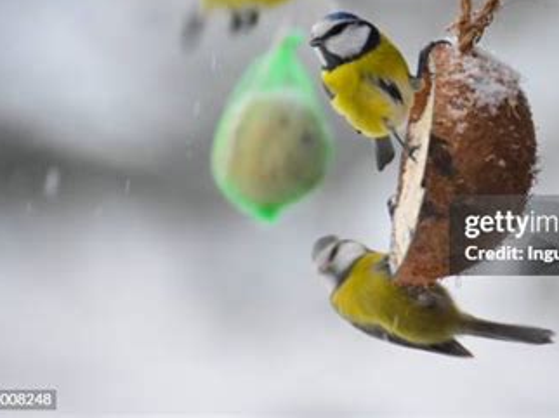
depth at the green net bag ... 82.8 centimetres.
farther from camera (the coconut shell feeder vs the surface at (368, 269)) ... The surface at (368, 269).
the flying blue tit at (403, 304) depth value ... 73.1 centimetres.
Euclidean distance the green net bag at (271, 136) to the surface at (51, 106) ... 33.8 centimetres.
